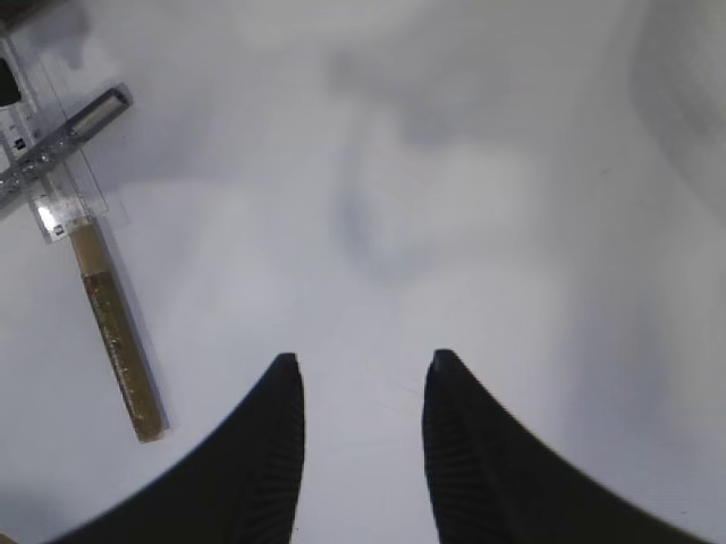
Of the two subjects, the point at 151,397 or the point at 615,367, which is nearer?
the point at 615,367

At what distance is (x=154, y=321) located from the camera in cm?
31.6

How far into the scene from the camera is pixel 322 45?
28.9 cm

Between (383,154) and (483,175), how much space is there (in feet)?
0.172

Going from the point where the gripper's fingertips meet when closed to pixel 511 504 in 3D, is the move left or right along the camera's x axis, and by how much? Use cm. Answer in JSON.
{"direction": "right", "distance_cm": 1.8}

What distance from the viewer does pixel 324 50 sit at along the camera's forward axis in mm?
289

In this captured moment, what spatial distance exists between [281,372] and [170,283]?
0.746 ft

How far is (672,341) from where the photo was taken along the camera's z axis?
28.0cm

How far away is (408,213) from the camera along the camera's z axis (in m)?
0.292

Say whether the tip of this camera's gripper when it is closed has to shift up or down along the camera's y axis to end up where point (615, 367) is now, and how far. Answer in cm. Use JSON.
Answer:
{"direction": "down", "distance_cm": 3.4}

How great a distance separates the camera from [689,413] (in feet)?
0.924

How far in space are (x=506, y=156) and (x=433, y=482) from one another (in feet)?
0.673

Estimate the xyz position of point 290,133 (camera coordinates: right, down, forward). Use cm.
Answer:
(-4.0, -6.3, 29.6)

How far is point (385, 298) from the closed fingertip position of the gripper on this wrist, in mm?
177

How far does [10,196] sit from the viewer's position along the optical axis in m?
0.310

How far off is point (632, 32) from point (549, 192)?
8.4 centimetres

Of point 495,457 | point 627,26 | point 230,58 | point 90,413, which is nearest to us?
point 495,457

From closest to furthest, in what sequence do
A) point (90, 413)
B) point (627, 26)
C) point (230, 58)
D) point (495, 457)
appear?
1. point (495, 457)
2. point (627, 26)
3. point (230, 58)
4. point (90, 413)

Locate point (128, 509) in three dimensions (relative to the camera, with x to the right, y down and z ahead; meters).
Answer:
(-0.028, 0.031, 0.066)

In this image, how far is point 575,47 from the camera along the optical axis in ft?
0.896

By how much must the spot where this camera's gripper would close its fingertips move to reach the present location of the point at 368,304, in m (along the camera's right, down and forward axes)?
(0.002, 0.003, 0.178)

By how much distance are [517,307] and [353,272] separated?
3.45 inches

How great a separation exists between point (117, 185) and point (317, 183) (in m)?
0.113

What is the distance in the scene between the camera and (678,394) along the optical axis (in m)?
0.282

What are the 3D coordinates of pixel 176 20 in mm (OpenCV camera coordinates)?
(-101, -122, 298)

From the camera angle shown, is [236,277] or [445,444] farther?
[236,277]
